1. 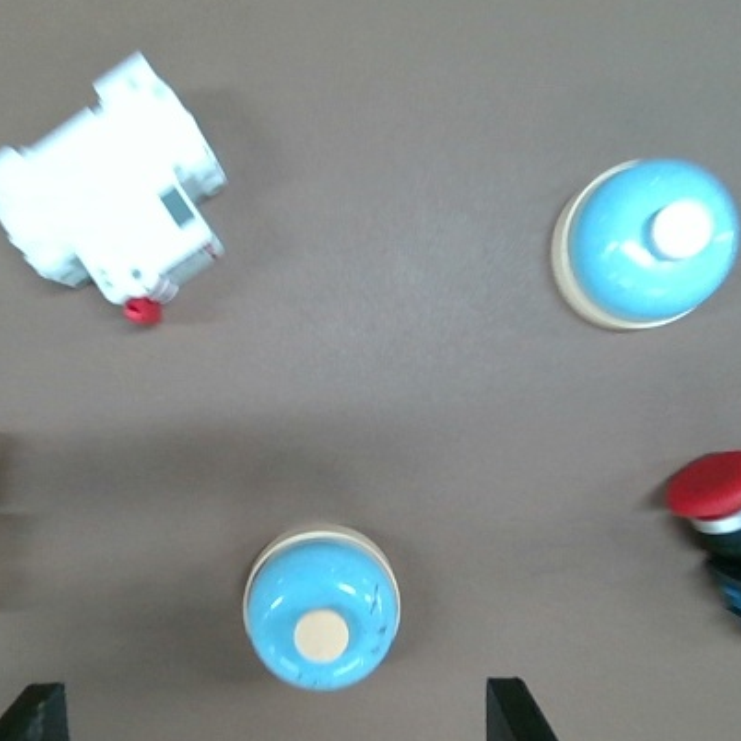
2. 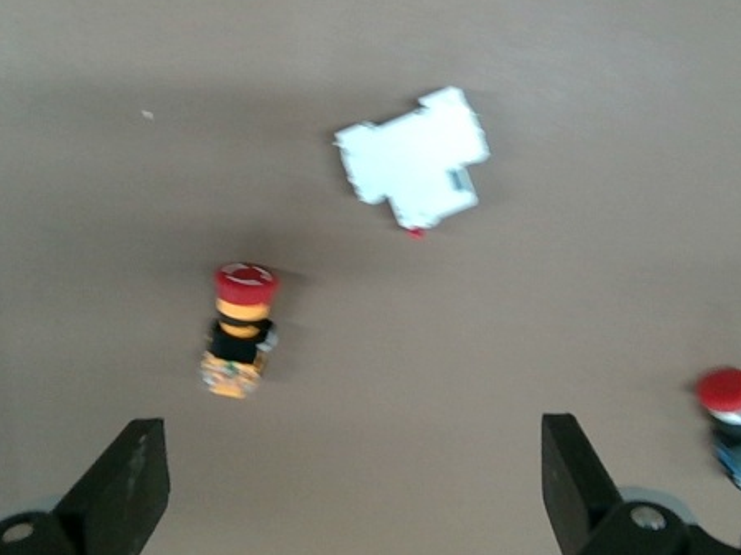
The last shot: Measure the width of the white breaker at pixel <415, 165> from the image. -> approx. 8.1 cm
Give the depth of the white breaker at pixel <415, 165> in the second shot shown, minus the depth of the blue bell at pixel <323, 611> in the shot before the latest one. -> 10.1 cm
